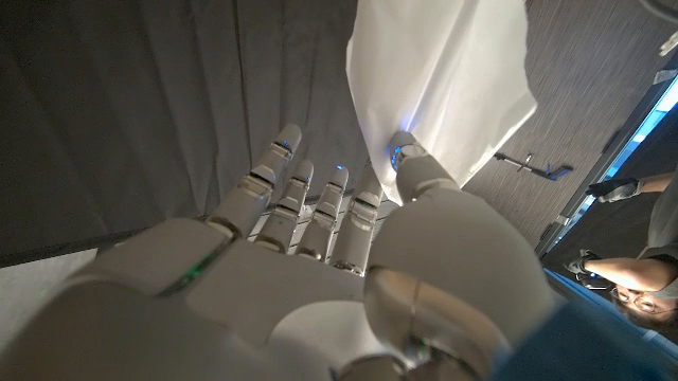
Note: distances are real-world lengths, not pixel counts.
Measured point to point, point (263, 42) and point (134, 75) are 279 mm apart.
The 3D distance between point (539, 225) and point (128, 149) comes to 2392 mm.
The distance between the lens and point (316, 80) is 685 mm.
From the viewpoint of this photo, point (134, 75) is 492 mm away.
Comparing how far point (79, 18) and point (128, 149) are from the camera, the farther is point (128, 149).
